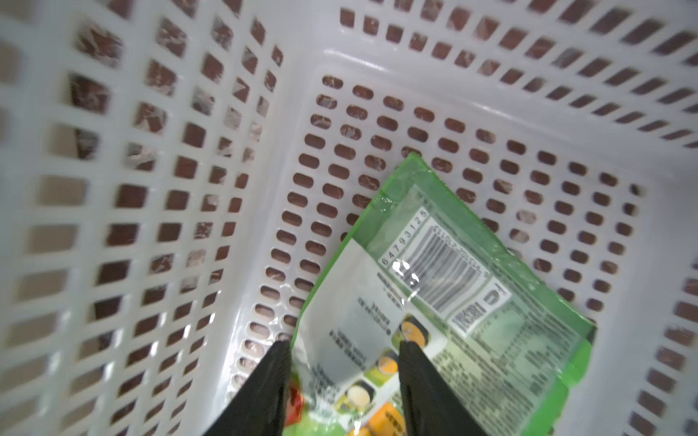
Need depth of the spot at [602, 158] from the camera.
roughly 11.4 cm
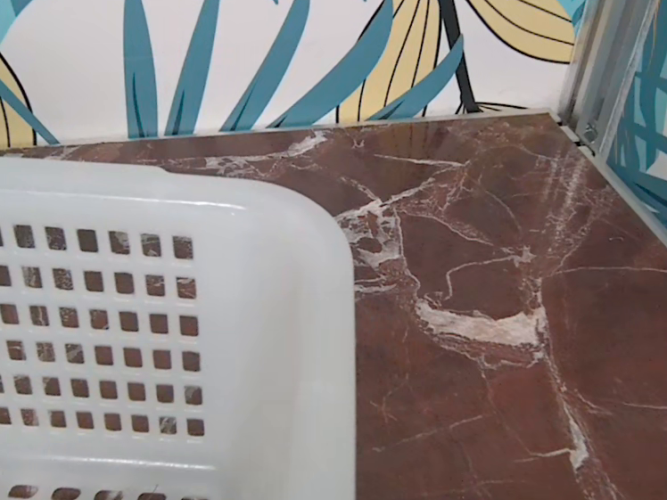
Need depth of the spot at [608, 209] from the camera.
roughly 37.4 cm
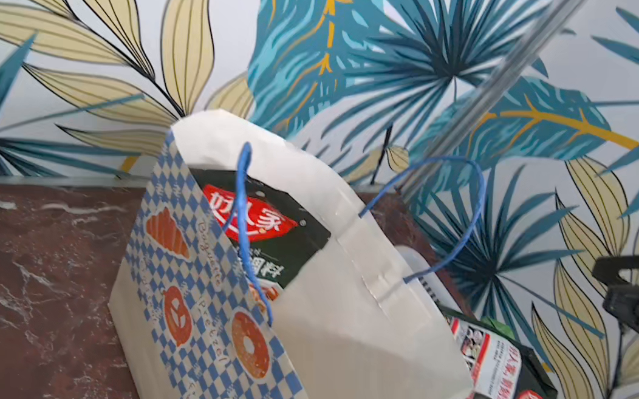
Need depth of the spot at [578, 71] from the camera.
roughly 82.9 cm
